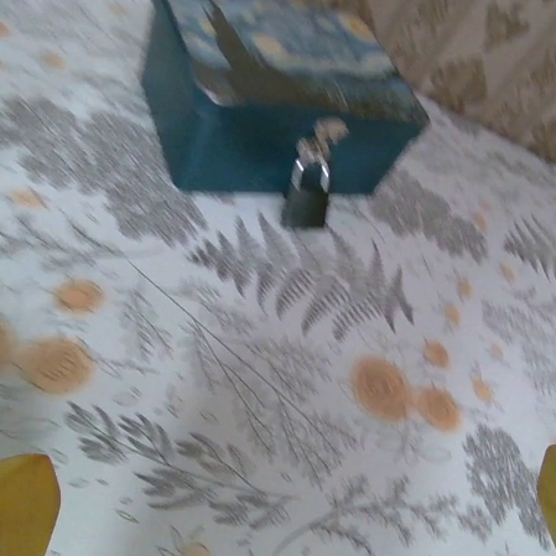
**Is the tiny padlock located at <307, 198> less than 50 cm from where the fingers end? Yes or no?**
yes

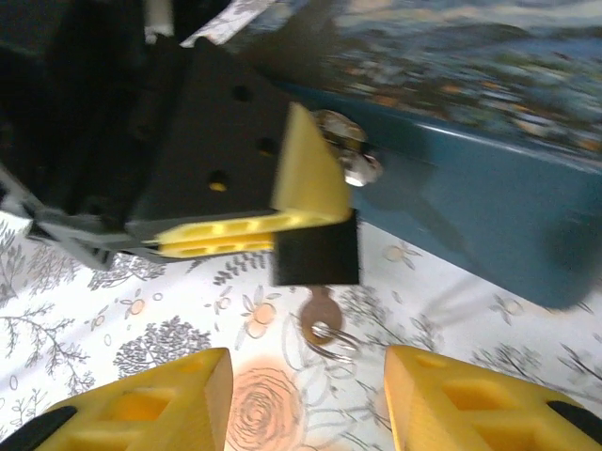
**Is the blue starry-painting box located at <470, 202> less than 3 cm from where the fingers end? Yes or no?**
no

